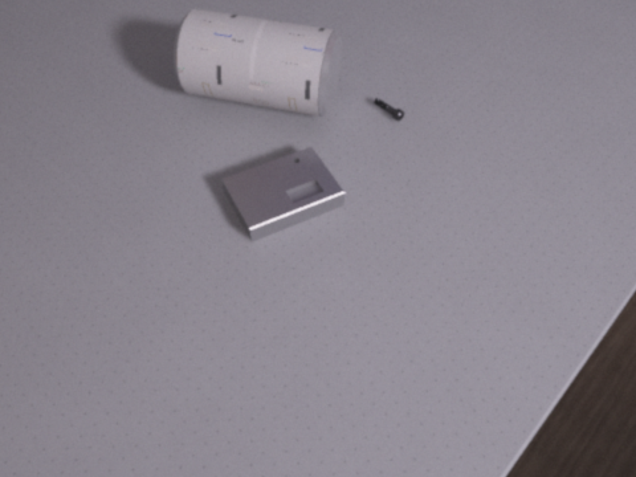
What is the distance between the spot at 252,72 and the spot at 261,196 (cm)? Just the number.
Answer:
10.1
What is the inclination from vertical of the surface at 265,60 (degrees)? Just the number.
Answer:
42
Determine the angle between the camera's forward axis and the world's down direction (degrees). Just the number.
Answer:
37
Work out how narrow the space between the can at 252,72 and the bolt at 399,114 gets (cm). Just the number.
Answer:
3.2
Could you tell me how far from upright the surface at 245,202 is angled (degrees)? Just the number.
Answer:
89
